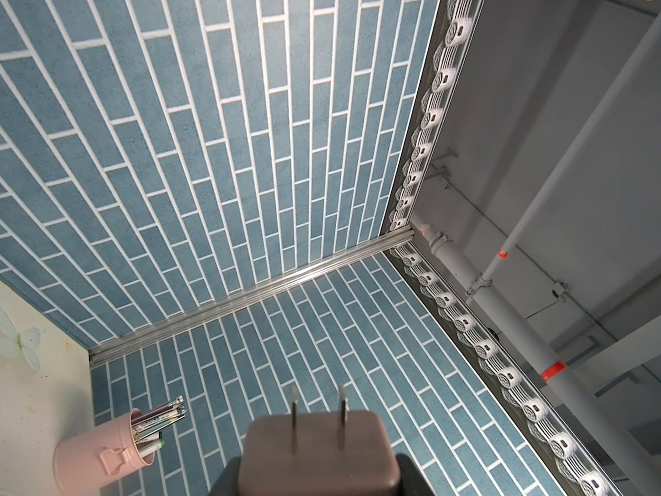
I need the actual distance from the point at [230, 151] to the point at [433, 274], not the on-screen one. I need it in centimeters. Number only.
63.2
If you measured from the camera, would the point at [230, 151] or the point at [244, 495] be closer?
point at [244, 495]
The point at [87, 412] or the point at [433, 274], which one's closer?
point at [87, 412]
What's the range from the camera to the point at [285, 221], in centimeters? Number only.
76.2
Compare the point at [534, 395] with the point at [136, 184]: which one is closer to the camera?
point at [136, 184]
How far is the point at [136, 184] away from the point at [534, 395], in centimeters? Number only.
92.2
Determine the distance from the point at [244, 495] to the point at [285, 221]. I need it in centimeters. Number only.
70.6
